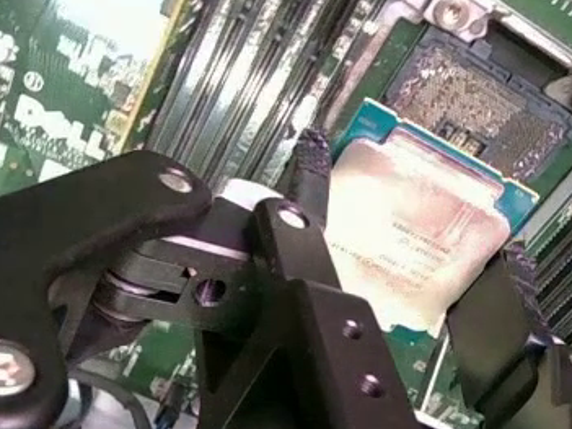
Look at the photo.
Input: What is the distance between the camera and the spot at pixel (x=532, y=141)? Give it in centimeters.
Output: 17.6 centimeters, roughly.
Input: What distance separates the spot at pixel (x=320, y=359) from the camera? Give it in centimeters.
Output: About 7.7 centimeters from the camera.
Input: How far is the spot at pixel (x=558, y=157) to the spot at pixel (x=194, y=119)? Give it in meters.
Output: Straight line: 0.103 meters.
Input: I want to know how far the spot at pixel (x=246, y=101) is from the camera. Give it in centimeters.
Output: About 18.3 centimeters from the camera.
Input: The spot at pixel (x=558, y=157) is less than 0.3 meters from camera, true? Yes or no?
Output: Yes
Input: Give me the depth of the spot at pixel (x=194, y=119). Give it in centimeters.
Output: It's roughly 18.6 centimeters from the lens.
